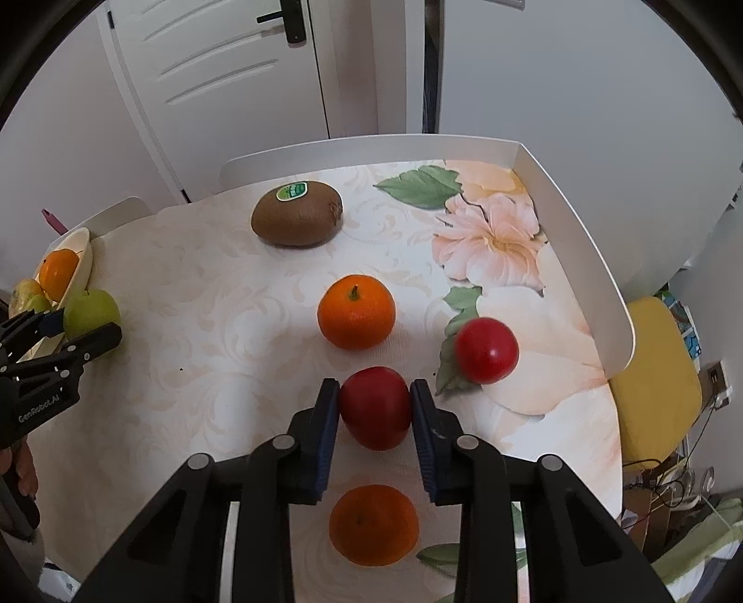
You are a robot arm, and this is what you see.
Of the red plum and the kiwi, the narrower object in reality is the red plum.
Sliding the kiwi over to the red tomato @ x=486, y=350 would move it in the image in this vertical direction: down.
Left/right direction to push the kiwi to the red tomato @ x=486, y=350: right.
